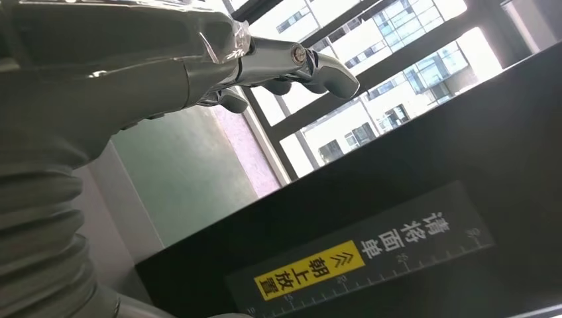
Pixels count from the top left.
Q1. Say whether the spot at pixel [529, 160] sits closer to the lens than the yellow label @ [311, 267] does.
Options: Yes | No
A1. Yes

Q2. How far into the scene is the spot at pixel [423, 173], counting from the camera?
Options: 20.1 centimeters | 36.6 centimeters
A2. 20.1 centimeters

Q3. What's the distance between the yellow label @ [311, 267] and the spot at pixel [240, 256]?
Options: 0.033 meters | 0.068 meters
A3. 0.068 meters

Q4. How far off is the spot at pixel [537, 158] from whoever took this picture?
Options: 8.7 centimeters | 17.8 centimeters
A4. 17.8 centimeters

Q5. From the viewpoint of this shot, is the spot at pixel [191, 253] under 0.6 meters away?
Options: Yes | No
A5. Yes

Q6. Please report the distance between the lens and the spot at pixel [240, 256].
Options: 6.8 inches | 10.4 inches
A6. 10.4 inches

